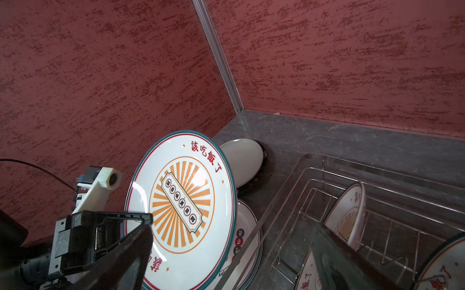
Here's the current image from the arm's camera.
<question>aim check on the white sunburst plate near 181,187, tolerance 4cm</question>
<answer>no</answer>
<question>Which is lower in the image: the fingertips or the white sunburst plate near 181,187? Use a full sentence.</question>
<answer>In the image, the fingertips appear lower than the white sunburst plate near 181,187.</answer>
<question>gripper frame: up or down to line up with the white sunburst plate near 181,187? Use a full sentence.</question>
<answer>In the end effector's frame, pointing straight at the white sunburst plate near 181,187 requires the gripper to move down.</answer>
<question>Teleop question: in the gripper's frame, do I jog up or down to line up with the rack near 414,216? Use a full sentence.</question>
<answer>For pointing at the rack near 414,216, the required vertical shift in the tool frame is down.</answer>
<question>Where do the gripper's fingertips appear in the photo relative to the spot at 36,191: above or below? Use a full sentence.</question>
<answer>The gripper's fingertips appear below the spot at 36,191 in the photo.</answer>
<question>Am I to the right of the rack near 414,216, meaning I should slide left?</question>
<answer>no</answer>
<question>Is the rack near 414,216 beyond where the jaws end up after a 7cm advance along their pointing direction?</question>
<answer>yes</answer>
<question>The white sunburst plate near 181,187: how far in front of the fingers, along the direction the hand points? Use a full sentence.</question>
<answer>Counting only the direction the gripper points, the white sunburst plate near 181,187 is ahead of the jaw tips by 126mm.</answer>
